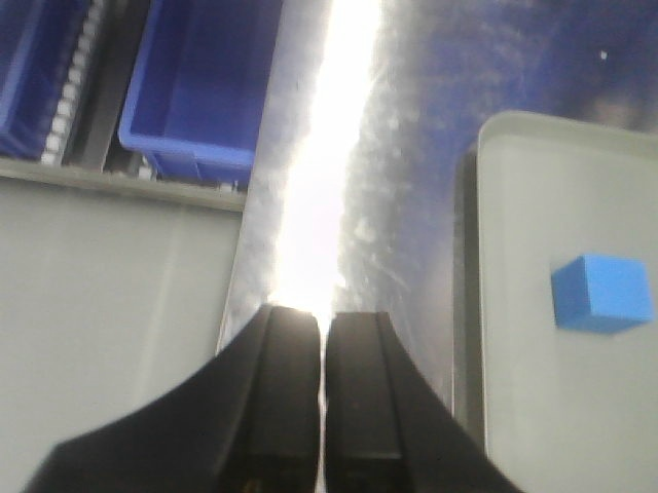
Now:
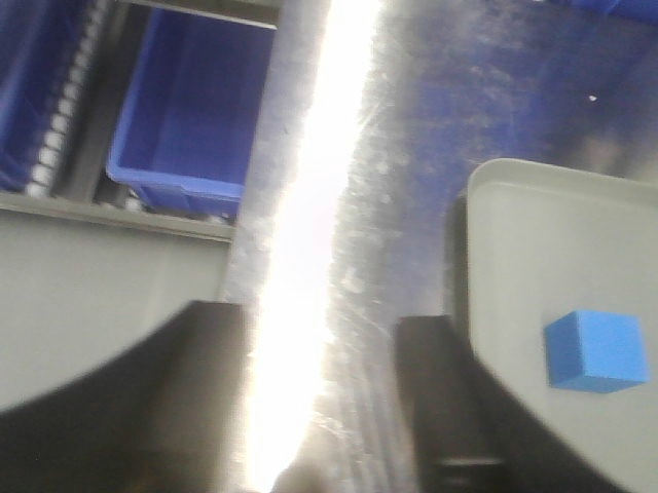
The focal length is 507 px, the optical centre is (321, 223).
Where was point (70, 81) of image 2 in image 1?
[80, 50]
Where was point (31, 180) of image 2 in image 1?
[44, 149]
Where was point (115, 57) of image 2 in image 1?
[124, 25]
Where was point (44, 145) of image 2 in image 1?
[56, 114]
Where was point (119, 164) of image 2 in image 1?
[131, 131]
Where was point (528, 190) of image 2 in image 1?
[538, 144]
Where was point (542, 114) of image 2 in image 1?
[552, 70]
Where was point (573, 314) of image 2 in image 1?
[580, 259]
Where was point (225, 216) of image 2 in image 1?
[237, 184]
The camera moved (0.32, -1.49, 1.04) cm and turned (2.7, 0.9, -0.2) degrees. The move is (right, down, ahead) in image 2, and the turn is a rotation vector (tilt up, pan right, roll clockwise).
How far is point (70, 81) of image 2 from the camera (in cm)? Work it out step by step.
In image 1: (80, 50)
Lens distortion: small
Corrected for the turn = (80, 50) rotated by (-2.7, -0.9, 0.2) degrees = (74, 74)
Disparity in y = 74 - 81 = -7 px, too small to triangulate
Depth by eye ≈ 98.0 cm
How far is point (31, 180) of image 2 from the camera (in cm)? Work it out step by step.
In image 1: (44, 149)
Lens distortion: small
Corrected for the turn = (44, 149) rotated by (-2.7, -0.9, 0.2) degrees = (35, 172)
Disparity in y = 172 - 180 = -8 px, too small to triangulate
Depth by eye ≈ 90.8 cm
